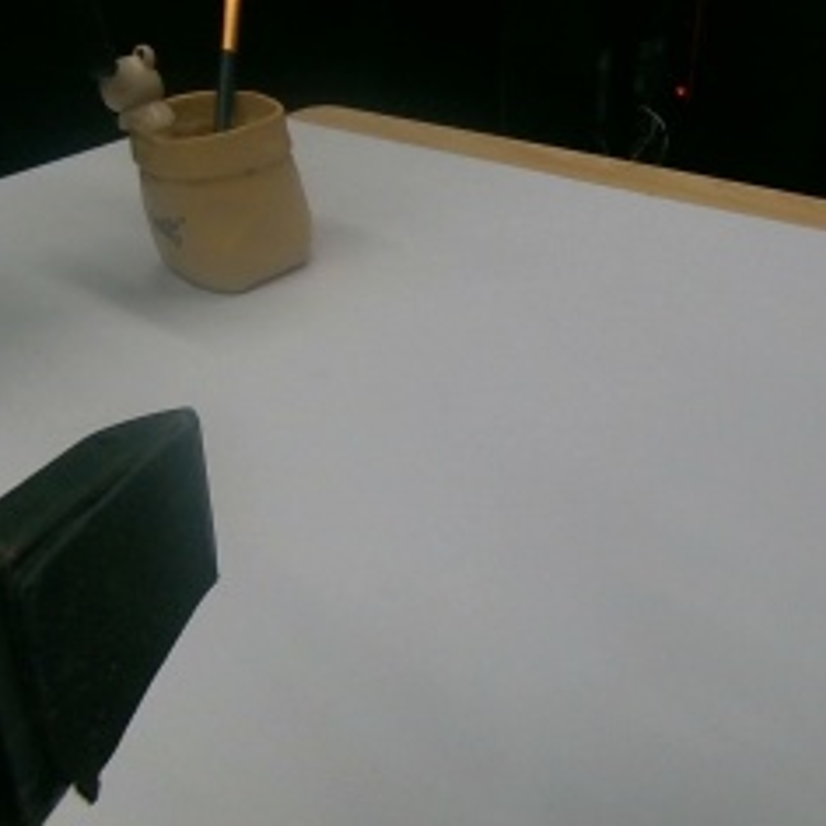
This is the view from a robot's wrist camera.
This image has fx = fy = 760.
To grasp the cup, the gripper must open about 7 cm.
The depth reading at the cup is 34 cm.
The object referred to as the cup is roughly 10 cm long.
